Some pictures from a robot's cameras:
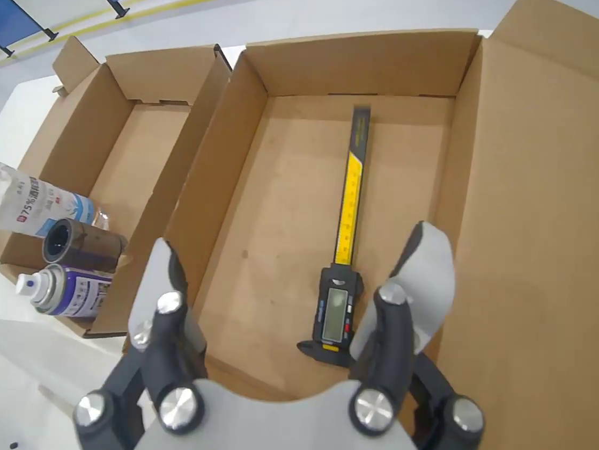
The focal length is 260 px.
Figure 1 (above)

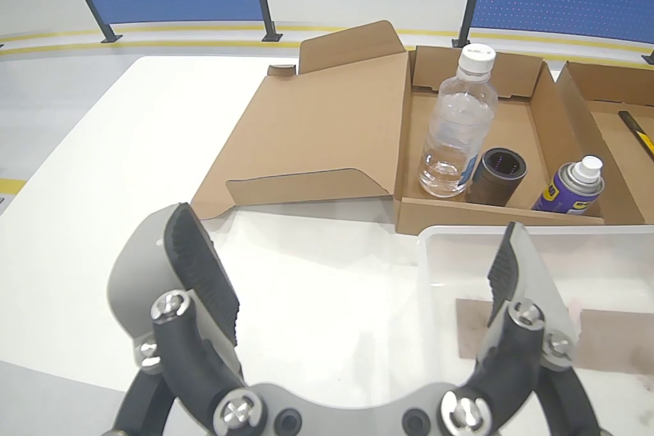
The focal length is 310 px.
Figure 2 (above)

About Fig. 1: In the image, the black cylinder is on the left.
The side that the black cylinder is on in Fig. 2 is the right.
